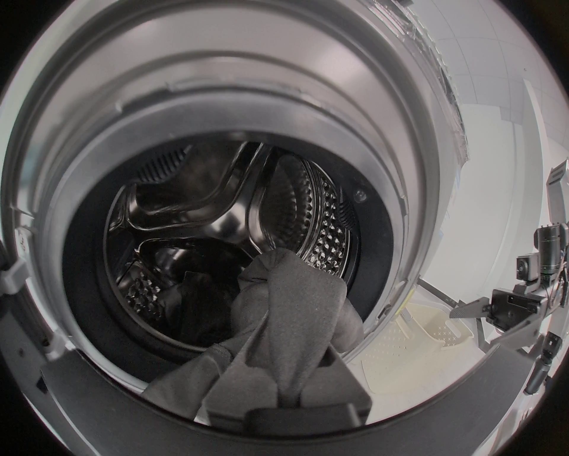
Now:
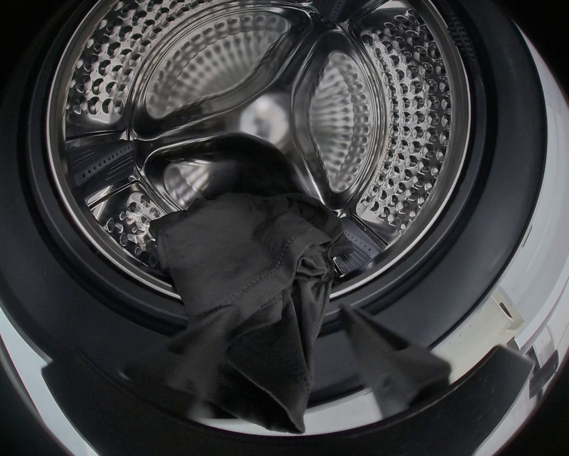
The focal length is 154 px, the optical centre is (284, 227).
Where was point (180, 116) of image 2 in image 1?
[165, 216]
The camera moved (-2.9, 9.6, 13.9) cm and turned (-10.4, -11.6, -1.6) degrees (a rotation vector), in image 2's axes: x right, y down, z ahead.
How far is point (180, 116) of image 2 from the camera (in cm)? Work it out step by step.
Match in image 1: (165, 216)
Lens distortion: too large to triangulate
Depth ≈ 18.9 cm
